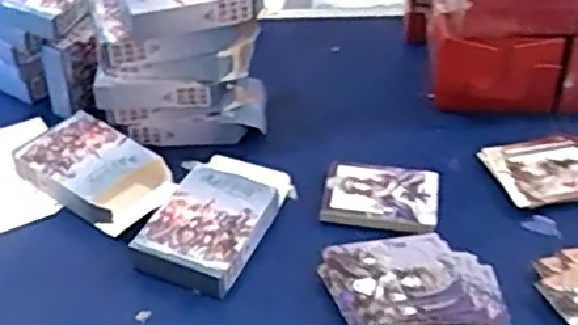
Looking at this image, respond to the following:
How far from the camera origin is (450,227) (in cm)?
63.5

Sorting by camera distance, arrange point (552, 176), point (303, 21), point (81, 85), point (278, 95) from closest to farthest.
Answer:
point (552, 176) < point (81, 85) < point (278, 95) < point (303, 21)

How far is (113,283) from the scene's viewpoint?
589 millimetres

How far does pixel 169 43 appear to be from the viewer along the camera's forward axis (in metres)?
0.621

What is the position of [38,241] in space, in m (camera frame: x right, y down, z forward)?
(-0.196, 0.062, 0.617)

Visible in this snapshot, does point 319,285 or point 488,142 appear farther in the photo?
point 488,142

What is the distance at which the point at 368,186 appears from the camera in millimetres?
649

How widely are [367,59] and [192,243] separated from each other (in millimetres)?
347

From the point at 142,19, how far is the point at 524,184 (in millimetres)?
343

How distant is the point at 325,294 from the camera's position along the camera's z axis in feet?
1.866

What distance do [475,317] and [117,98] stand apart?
340 mm

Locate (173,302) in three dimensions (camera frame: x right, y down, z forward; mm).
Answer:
(-84, 101, 574)

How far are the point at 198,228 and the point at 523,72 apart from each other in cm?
33.3

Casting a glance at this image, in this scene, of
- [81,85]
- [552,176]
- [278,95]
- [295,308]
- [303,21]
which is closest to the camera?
[295,308]

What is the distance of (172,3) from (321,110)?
221 millimetres

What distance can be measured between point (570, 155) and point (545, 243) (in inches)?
4.08

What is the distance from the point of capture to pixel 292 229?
62.8 cm

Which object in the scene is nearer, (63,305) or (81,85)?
(63,305)

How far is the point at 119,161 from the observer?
64.9 centimetres

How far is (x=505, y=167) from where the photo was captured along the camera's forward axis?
26.41 inches

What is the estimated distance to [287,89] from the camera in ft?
2.649

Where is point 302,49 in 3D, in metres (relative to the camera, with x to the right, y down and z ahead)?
(0.014, -0.125, 0.859)

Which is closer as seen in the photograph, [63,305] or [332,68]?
[63,305]
